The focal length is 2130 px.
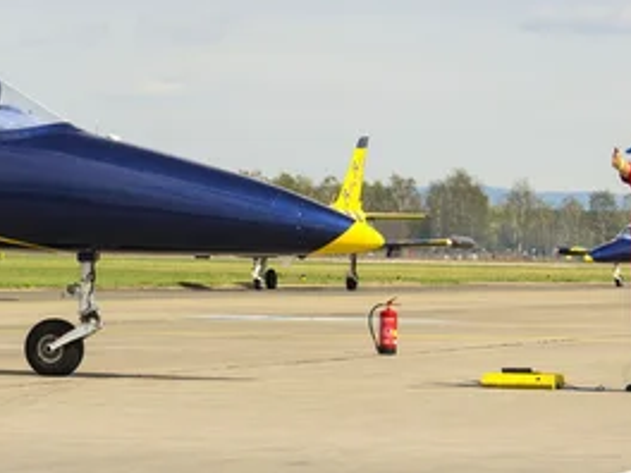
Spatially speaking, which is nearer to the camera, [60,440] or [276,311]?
[60,440]

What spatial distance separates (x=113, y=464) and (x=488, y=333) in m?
19.3

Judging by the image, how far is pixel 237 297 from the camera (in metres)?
51.9

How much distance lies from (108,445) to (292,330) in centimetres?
1830

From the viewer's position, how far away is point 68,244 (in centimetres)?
1715

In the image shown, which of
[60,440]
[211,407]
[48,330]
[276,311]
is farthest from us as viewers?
[276,311]

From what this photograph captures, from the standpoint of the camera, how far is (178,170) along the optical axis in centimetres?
1702

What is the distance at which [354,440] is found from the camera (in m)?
12.8

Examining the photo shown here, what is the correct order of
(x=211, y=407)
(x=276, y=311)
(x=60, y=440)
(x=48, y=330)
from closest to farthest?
1. (x=60, y=440)
2. (x=211, y=407)
3. (x=48, y=330)
4. (x=276, y=311)

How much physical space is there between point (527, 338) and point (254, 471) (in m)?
18.0

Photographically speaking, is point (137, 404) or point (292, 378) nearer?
point (137, 404)

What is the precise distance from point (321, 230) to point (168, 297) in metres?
33.0

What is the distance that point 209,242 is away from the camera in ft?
55.2

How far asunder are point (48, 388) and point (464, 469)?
650 centimetres

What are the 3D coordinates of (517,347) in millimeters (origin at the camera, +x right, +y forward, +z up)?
(2434, 25739, -1339)

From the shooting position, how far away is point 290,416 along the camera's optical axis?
1453 cm

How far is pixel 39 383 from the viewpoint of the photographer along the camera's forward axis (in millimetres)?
17601

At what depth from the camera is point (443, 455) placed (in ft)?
39.3

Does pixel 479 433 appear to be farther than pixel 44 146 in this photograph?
No

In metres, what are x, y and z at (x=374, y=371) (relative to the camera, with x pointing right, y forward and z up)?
(0.55, 20.24, -1.28)

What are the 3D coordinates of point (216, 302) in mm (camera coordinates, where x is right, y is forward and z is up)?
(-2146, 46248, -1421)

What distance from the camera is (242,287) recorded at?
63.4 meters

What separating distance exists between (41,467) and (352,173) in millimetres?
68744
